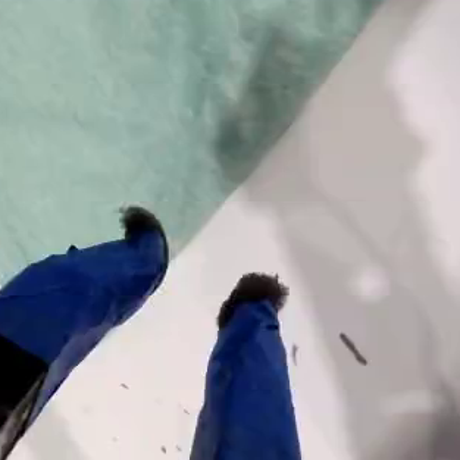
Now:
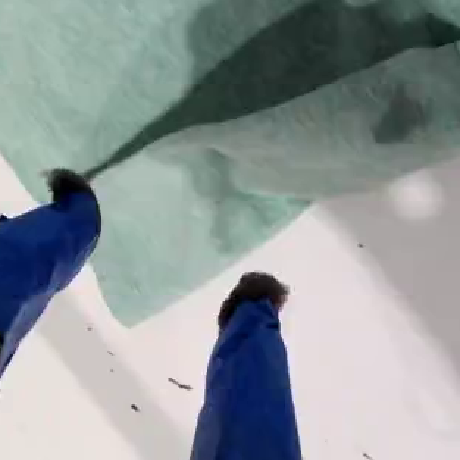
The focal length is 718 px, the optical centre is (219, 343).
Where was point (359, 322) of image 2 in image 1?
[185, 285]
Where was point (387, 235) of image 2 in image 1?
[200, 214]
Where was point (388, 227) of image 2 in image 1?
[200, 207]
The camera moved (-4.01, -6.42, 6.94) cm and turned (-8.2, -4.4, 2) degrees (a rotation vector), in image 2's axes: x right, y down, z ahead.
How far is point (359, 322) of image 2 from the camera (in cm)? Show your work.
Match in image 1: (185, 285)
Lens distortion: small
With the camera's turn undone = (185, 285) rotated by (8.2, 4.4, -2) degrees = (236, 180)
Disparity in y = 180 − 322 = -142 px
Pixels from centre = 180 − 343 = -163 px
Depth = (focal length × move down − pixels from centre × move ahead) ÷ disparity = (718 × (-6.42) − (-163) × 6.94) ÷ (-142) = (-4609.56 − (-1131.22)) ÷ (-142) = -3478.34 ÷ (-142) = 24.5 cm
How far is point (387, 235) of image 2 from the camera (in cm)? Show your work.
Match in image 1: (200, 214)
Lens distortion: small
With the camera's turn undone = (200, 214) rotated by (8.2, 4.4, -2) degrees = (249, 104)
Disparity in x = 249 − 387 = -138 px
Pixels from centre = 249 − 219 = 30 px
Depth = (focal length × move right − pixels from centre × move ahead) ÷ disparity = (718 × (-4.01) − 30 × 6.94) ÷ (-138) = (-2879.18 − 208.2) ÷ (-138) = -3087.38 ÷ (-138) = 22.4 cm
